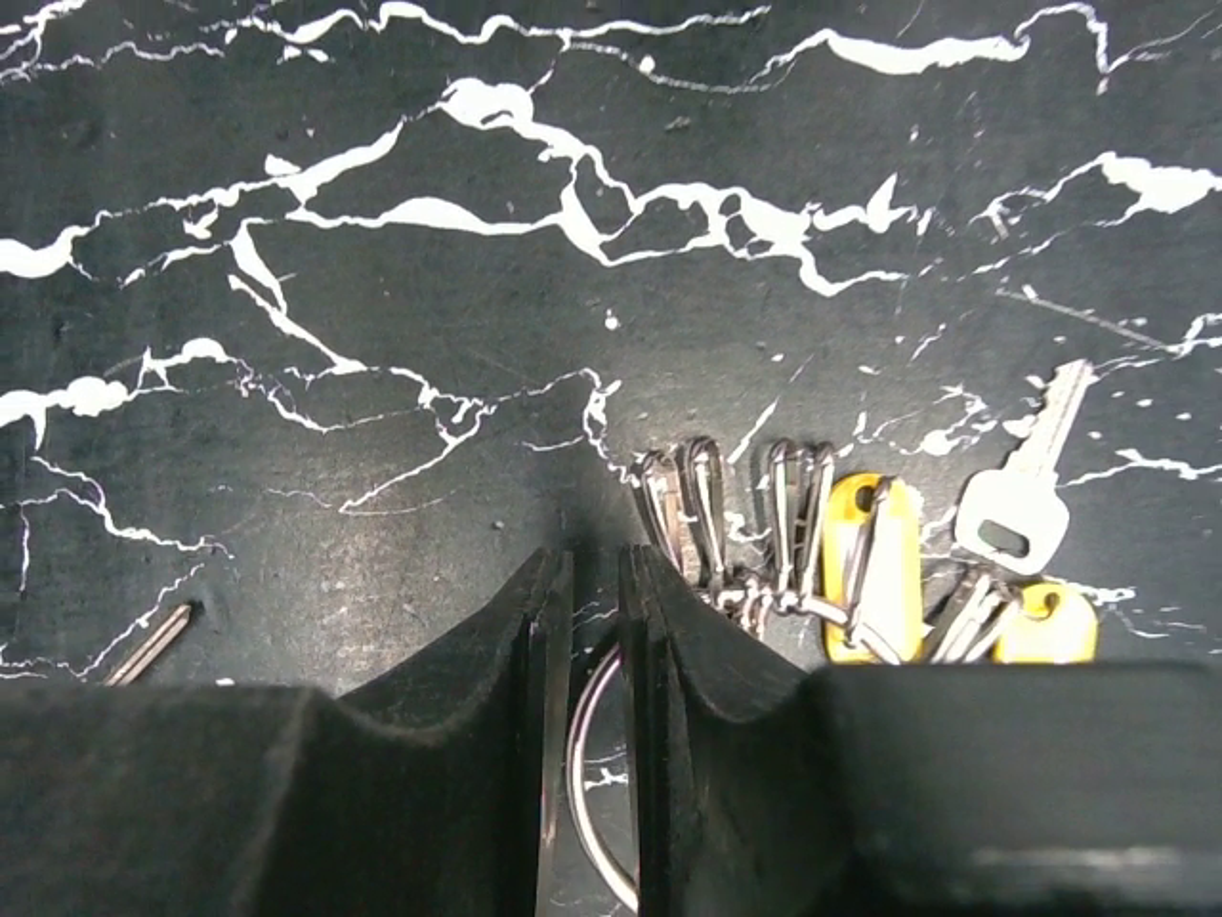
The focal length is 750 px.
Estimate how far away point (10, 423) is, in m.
0.165
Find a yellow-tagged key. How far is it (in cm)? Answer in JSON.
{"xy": [1054, 629], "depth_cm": 17.3}
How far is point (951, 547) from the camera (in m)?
0.176
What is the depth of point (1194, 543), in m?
0.180
